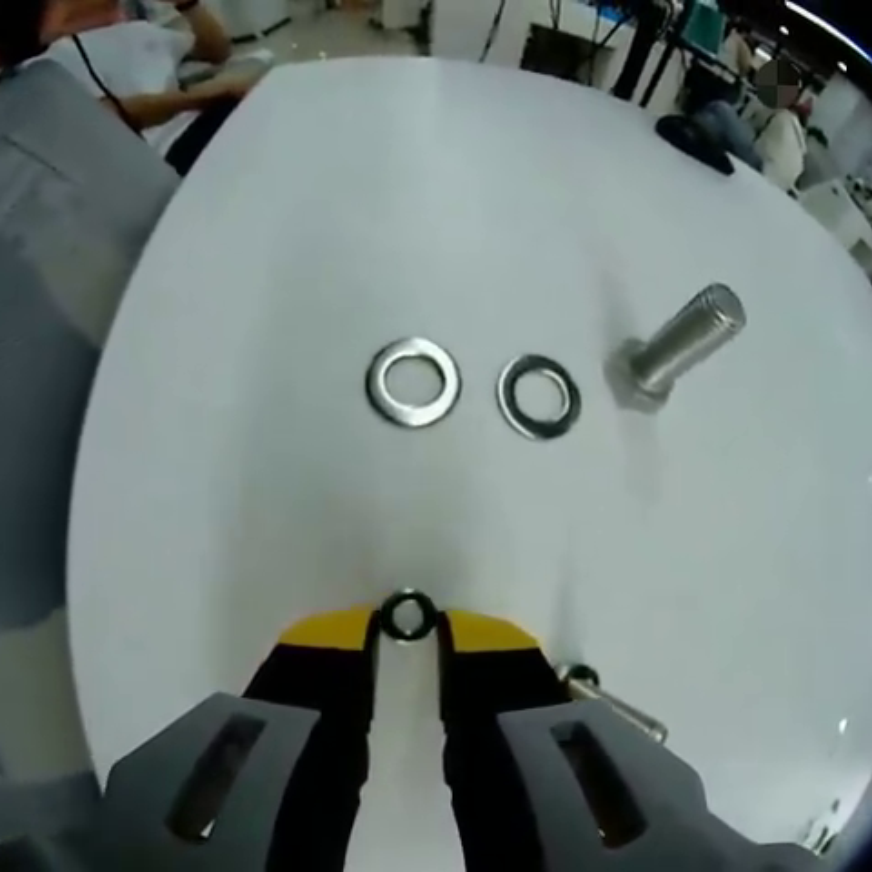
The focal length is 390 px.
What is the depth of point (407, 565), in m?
0.13
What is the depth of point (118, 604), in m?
0.12
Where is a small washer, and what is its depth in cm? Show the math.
Position in the image: (409, 349)
Endpoints: (381, 350), (445, 414)
Apparent span = √((445 − 381)² + (414 − 350)²) = 91 px
Real span ≈ 3.5 cm
Distance from the camera = focal length × real span / apparent span = 390 × 3.5 / 91 = 15.0 cm
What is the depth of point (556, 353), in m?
0.15
